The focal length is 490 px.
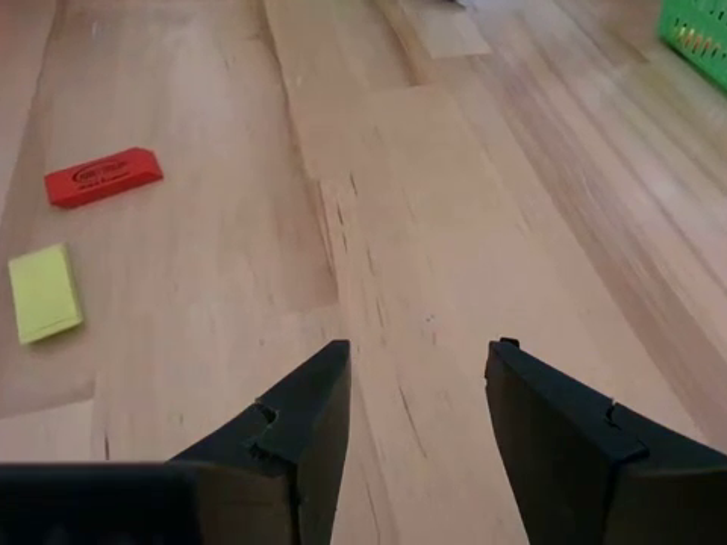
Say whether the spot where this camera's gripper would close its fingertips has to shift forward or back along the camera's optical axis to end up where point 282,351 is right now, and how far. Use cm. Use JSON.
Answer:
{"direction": "forward", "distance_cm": 7.6}

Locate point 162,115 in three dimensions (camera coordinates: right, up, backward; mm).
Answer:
(-109, 85, -269)

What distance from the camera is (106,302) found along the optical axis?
19.8 cm

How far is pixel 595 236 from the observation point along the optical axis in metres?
0.22

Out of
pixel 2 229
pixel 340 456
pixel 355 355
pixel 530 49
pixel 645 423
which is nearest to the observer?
pixel 645 423

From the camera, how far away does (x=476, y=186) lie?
0.24m

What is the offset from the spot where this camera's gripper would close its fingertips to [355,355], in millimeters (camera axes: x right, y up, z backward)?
(-17, -12, -76)

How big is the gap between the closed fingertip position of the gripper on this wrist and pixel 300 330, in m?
0.09

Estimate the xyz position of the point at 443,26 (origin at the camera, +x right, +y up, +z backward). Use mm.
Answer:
(54, 167, -331)

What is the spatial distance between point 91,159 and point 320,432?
233mm

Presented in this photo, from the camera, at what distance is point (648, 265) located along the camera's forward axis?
0.694ft

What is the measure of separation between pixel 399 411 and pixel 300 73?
0.21 meters

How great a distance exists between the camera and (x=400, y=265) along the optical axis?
0.690 feet

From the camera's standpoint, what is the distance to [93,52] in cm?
30.6

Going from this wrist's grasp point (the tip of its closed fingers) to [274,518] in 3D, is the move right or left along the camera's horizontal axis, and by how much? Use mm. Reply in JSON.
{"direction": "left", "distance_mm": 23}

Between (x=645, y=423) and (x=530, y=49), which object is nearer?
(x=645, y=423)

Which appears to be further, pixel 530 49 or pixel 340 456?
pixel 530 49

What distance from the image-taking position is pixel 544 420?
7.7cm

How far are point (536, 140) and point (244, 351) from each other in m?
0.19

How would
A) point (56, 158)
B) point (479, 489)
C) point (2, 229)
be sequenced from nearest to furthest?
point (479, 489)
point (2, 229)
point (56, 158)

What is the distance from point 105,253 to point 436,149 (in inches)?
6.48

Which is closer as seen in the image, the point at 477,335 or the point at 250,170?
the point at 477,335

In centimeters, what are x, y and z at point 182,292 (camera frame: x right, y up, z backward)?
(-7.3, -0.8, -20.1)

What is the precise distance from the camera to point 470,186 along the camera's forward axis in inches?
9.43

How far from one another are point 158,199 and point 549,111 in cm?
21.4

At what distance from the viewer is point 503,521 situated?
151mm

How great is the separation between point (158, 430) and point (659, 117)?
0.30m
